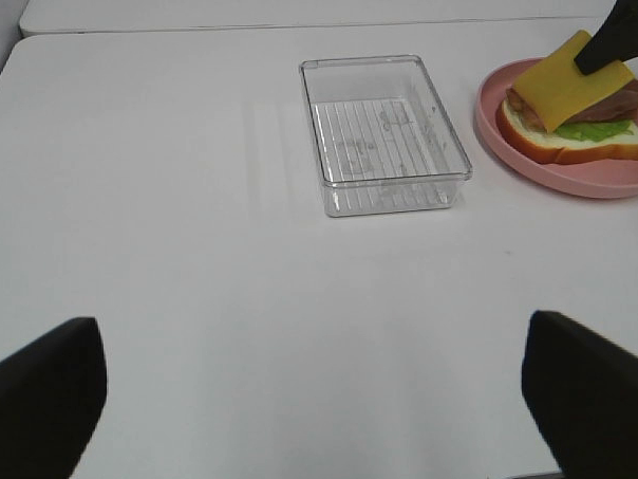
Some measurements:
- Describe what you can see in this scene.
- A mostly bare white table holds a wire basket and, to its right, a pink dish with an open sandwich on it. The sandwich has bread, something green and leafy, a reddish-brown filling and a yellow slice that a black tool is touching. Dark gripper fingers show at the lower left and right edges.
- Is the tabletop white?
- Yes, it is white.
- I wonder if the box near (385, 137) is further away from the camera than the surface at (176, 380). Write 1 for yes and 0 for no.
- 1
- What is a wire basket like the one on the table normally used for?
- Holding or storing small items
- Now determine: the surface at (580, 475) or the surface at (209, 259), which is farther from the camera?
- the surface at (209, 259)
